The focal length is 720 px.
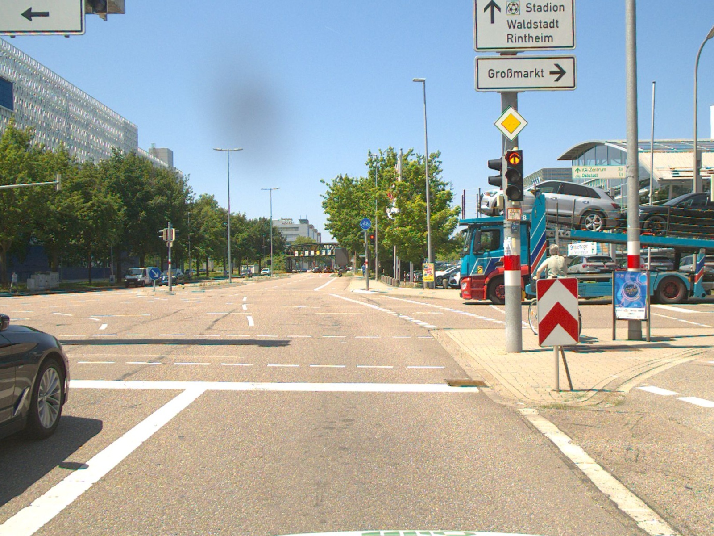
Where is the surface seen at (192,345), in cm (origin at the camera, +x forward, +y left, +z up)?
(1327, 300, -134)

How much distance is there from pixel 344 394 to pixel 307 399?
0.51m

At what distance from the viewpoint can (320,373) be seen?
32.6 feet

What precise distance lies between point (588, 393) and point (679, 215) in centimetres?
1737

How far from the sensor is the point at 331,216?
7230cm

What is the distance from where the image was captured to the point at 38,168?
199 ft

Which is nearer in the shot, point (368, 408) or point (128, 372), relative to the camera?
point (368, 408)

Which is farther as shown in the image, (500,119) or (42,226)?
(42,226)

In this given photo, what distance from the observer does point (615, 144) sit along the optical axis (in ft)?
185

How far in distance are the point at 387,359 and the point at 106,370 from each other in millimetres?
4108

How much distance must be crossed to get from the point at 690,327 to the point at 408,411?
10835 mm

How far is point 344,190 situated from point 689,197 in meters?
49.6

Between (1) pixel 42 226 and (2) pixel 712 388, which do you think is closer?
(2) pixel 712 388

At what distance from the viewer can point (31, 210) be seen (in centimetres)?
6161

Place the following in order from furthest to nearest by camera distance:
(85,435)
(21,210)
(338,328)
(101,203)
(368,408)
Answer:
1. (101,203)
2. (21,210)
3. (338,328)
4. (368,408)
5. (85,435)

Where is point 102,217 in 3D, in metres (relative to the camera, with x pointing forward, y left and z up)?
(72.07, 25.16, 4.77)

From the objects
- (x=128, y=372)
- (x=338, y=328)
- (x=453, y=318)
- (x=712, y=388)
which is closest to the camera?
(x=712, y=388)

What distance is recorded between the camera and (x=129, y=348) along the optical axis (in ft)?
41.8

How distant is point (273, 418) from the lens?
7.14 metres

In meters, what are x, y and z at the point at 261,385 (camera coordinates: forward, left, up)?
(9.00, 1.18, -1.39)

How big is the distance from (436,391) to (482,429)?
6.93 ft

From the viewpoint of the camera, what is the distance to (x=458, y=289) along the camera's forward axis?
35.3 meters

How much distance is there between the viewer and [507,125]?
11.9 m
